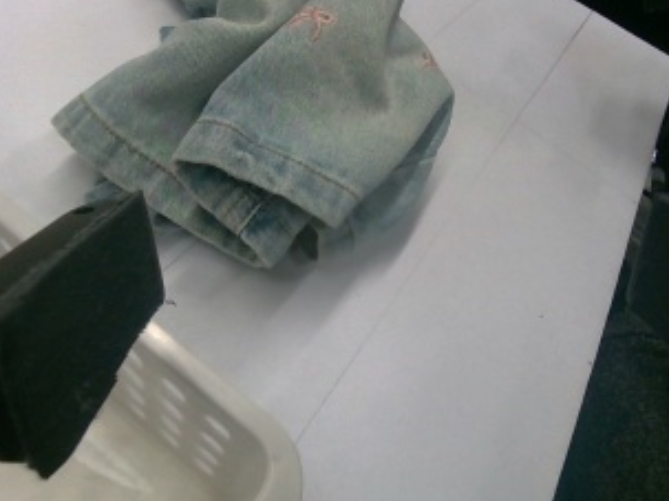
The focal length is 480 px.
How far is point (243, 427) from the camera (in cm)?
11.2
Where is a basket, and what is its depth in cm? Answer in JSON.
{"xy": [184, 455], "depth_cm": 16.2}
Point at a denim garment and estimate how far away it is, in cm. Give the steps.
Pixel: (272, 124)
Endpoints: (190, 21), (397, 220)
Size in the image = sqrt((397 - 190)^2 + (220 - 21)^2) = 287 px
True size ≈ 12.3 cm
Distance = focal length * true size / size in the image = 480 * 12.3 / 287 = 20.6 cm
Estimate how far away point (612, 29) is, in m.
0.485
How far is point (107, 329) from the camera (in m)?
0.073
